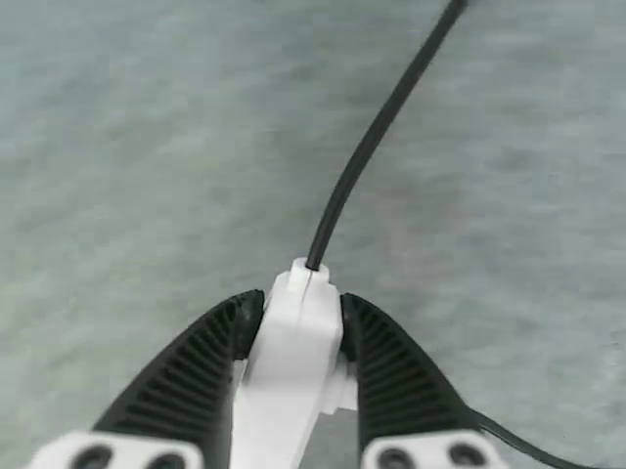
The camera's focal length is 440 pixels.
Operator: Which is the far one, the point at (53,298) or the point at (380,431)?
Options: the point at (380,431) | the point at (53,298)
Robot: the point at (53,298)
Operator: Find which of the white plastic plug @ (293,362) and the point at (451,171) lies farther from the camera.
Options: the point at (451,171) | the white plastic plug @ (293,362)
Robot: the point at (451,171)
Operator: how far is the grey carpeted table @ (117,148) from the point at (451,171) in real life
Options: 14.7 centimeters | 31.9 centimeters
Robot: 14.7 centimeters
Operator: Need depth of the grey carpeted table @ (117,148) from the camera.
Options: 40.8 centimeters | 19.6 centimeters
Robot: 19.6 centimeters
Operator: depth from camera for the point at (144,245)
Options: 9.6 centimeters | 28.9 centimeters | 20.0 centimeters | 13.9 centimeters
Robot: 20.0 centimeters
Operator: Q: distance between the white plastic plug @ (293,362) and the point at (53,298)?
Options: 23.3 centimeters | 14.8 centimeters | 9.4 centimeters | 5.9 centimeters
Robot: 14.8 centimeters
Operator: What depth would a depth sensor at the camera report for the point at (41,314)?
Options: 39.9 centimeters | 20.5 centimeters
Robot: 20.5 centimeters
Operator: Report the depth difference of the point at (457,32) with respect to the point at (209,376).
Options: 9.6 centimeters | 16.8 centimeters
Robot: 9.6 centimeters
